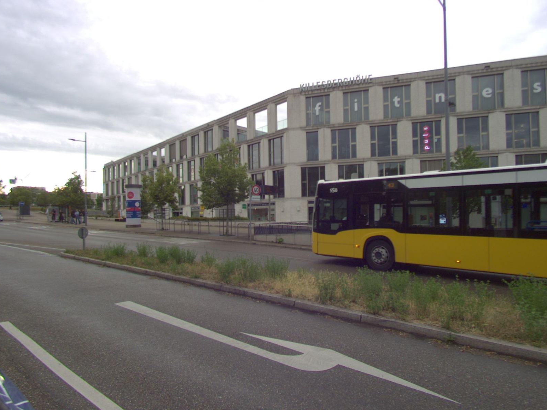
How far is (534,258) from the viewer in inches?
311

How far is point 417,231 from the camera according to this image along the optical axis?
9.76m

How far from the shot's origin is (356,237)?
438 inches

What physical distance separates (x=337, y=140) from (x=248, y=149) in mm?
12947

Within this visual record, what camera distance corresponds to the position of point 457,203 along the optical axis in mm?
11342

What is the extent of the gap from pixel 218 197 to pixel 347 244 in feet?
45.1

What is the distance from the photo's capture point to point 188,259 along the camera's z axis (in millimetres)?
9395

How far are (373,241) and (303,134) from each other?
97.9ft

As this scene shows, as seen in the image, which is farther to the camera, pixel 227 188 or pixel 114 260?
pixel 227 188

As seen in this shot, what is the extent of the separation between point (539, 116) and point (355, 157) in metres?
17.1

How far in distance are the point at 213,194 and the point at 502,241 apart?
17.3 meters

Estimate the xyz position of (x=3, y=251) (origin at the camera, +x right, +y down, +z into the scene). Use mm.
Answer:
(-10556, 1776, 13038)

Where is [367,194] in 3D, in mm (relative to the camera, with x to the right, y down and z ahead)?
(2975, -318, 10925)

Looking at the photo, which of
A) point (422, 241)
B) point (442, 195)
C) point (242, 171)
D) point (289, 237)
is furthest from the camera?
point (242, 171)

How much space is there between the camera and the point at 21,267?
9.37m

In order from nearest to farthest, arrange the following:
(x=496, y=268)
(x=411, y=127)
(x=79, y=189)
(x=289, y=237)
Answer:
1. (x=496, y=268)
2. (x=289, y=237)
3. (x=411, y=127)
4. (x=79, y=189)

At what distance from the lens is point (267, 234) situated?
63.4 ft

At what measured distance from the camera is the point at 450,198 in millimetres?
11521

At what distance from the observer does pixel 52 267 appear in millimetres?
9200

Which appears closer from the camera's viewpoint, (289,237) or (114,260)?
(114,260)

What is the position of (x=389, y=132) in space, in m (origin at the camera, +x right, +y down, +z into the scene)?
(12.38, -7.57, 36.72)

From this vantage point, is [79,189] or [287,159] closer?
[287,159]

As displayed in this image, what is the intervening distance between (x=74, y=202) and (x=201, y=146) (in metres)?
20.2
